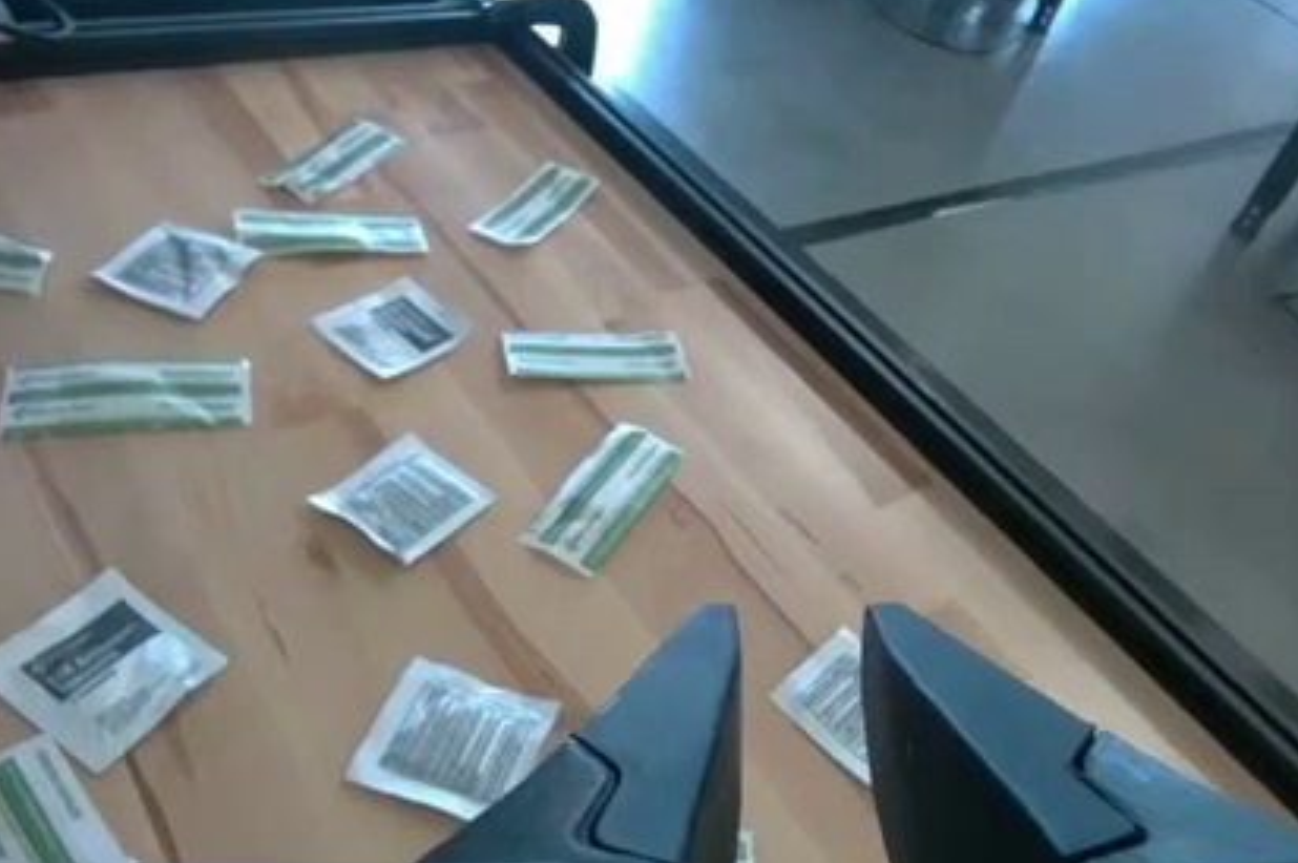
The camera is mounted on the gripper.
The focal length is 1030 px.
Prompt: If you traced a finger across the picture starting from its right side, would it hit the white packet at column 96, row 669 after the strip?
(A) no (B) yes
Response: B

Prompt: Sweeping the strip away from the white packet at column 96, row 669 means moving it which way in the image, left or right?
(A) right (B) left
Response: A

